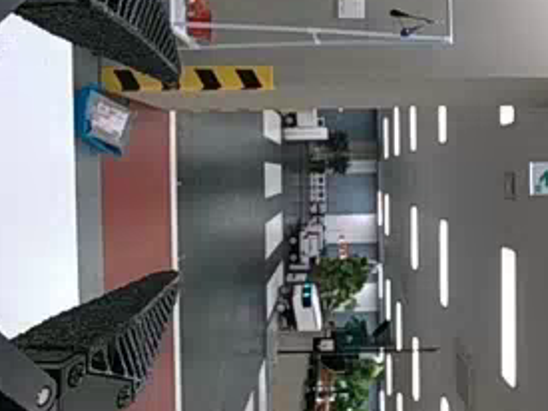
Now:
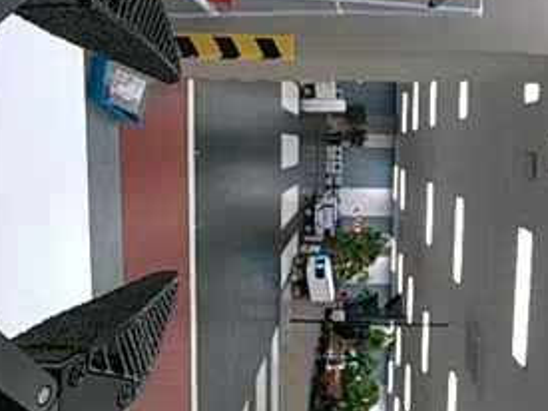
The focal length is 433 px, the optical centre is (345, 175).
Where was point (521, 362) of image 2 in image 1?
[511, 382]
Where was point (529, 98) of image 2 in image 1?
[504, 120]
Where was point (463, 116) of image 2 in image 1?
[442, 140]
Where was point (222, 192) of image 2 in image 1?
[205, 223]
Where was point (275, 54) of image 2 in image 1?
[256, 85]
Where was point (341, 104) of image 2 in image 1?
[323, 132]
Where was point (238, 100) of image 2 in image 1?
[220, 131]
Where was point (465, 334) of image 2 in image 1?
[455, 358]
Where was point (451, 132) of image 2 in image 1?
[432, 156]
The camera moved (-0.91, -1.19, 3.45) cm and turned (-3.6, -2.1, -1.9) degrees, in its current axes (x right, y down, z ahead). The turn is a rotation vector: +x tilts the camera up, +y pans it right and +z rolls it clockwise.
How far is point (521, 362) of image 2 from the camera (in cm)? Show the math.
Same point in image 1: (511, 382)
Lens distortion: small
Corrected for the turn = (511, 382) rotated by (3.6, 2.1, 1.9) degrees = (518, 358)
Disparity in y = 358 - 362 = -4 px, too small to triangulate
Depth ≈ 394.7 cm
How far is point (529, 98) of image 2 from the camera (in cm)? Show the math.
Same point in image 1: (504, 120)
Lens distortion: small
Corrected for the turn = (504, 120) rotated by (3.6, 2.1, 1.9) degrees = (526, 97)
Disparity in x = 526 - 529 = -3 px, too small to triangulate
Depth ≈ 388.5 cm
